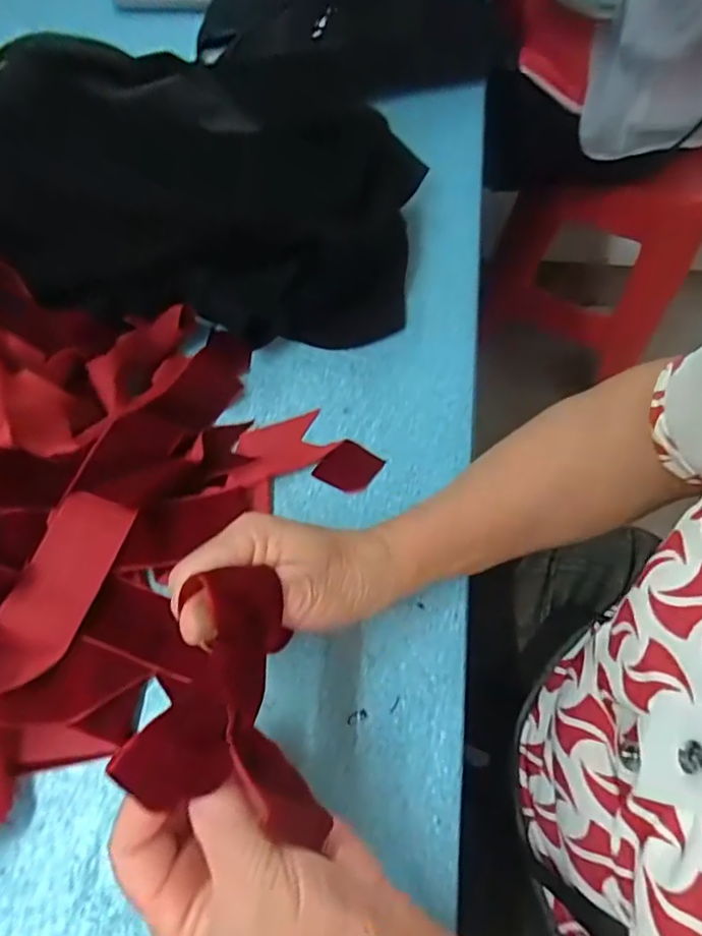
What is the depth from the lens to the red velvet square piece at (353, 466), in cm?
37.6
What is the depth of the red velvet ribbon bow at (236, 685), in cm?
23.4
